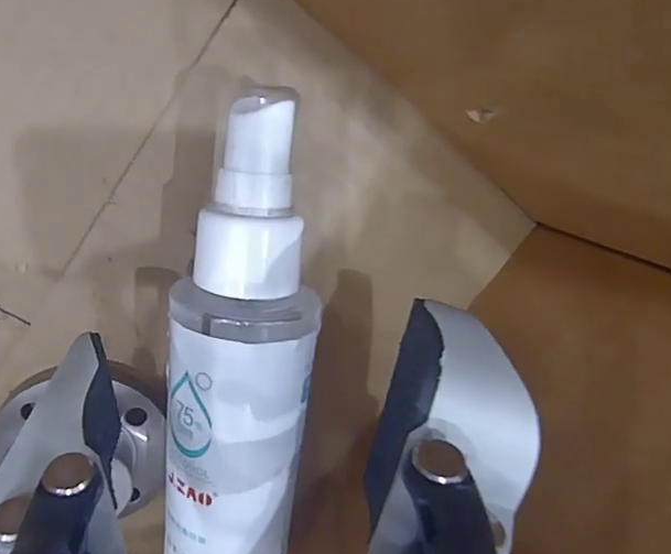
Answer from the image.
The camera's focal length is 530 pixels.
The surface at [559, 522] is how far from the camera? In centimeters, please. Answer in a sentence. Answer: In camera coordinates, the surface at [559, 522] has a depth of 11.9 centimeters.
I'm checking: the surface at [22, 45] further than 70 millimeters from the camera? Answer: yes
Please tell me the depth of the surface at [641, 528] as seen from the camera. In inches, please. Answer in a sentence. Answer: The surface at [641, 528] appears at a camera distance of 4.2 inches.
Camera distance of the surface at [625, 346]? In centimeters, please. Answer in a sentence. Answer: From the lens, the surface at [625, 346] is about 13.2 centimeters away.
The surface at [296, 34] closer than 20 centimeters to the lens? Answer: yes
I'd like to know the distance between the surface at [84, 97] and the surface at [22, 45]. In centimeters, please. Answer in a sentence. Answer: The actual distance between the surface at [84, 97] and the surface at [22, 45] is close to 1.7 centimeters.
